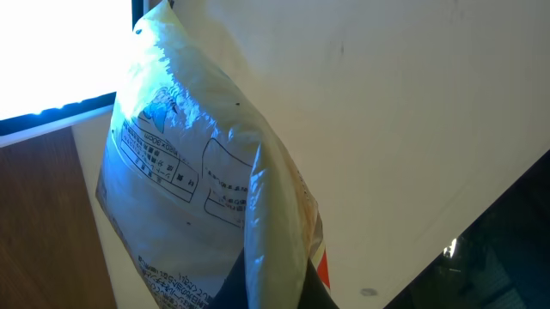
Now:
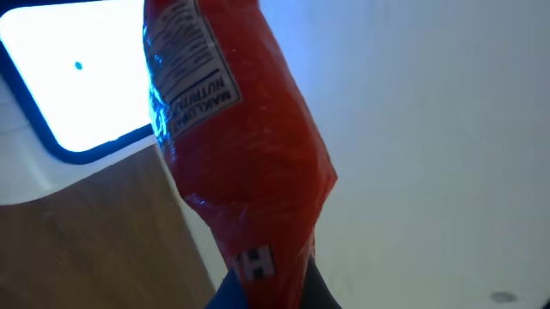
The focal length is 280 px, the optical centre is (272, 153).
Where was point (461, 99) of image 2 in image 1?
[379, 138]
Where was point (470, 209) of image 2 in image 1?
[363, 225]
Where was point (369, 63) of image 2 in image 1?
[317, 89]
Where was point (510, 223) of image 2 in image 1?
[387, 239]
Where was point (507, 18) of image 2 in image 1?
[425, 87]
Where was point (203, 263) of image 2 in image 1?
[99, 242]
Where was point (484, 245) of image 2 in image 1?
[365, 252]
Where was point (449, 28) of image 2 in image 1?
[386, 81]
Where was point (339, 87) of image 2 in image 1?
[285, 102]
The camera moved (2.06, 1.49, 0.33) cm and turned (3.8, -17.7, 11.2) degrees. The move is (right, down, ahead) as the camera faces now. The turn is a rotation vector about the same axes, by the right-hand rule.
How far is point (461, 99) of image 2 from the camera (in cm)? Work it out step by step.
Match in image 1: (379, 138)
Lens distortion: small
Corrected for the turn = (379, 138) rotated by (-3.8, 17.7, -11.2) degrees = (490, 122)
Parallax in x = 490 − 461 = 29 px
Pixels from centre = 490 − 272 = 218 px
Depth = (focal length × move right − pixels from centre × move ahead) / parallax = (280 × 2.06 − 218 × 0.33) / 29 = (576.8 − 71.94) / 29 = 504.86 / 29 = 17.4 cm
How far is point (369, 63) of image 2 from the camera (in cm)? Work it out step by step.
Match in image 1: (317, 89)
Lens distortion: small
Corrected for the turn = (317, 89) rotated by (-3.8, 17.7, -11.2) degrees = (398, 86)
Parallax in x = 398 − 369 = 29 px
Pixels from centre = 398 − 272 = 126 px
Depth = (focal length × move right − pixels from centre × move ahead) / parallax = (280 × 2.06 − 126 × 0.33) / 29 = (576.8 − 41.58) / 29 = 535.22 / 29 = 18.5 cm
